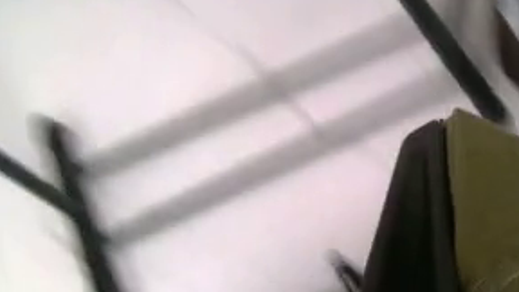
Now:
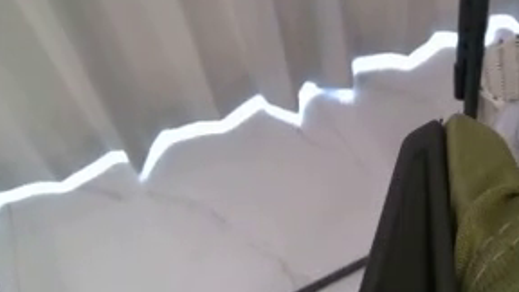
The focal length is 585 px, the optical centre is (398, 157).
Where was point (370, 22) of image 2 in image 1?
out of view
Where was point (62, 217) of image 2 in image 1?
out of view
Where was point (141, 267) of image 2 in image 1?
[97, 57]
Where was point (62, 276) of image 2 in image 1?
[8, 63]
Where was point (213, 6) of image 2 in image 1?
out of view
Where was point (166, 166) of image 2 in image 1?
out of view
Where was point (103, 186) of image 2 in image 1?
out of view
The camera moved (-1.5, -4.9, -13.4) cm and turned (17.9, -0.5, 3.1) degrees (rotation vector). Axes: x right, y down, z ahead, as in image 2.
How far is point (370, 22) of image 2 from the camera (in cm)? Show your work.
In image 1: out of view, so can't triangulate
Depth by eye: about 163.2 cm
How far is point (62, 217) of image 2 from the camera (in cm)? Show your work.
In image 1: out of view, so can't triangulate
Depth by eye: about 138.1 cm
